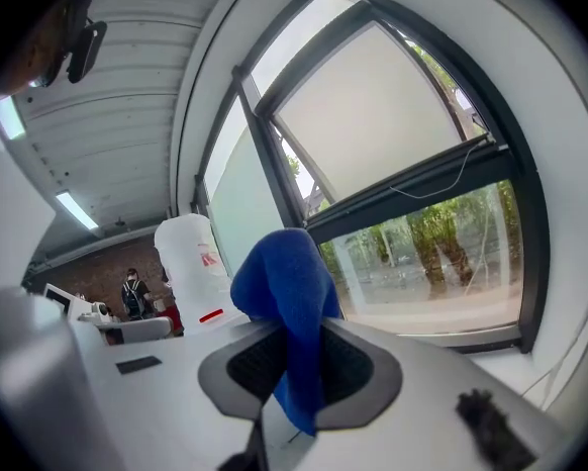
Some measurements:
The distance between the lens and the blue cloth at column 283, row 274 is 94 mm.
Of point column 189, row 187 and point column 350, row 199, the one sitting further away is point column 189, row 187.
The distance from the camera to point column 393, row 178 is 416 mm.
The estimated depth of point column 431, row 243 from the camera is 482 mm.
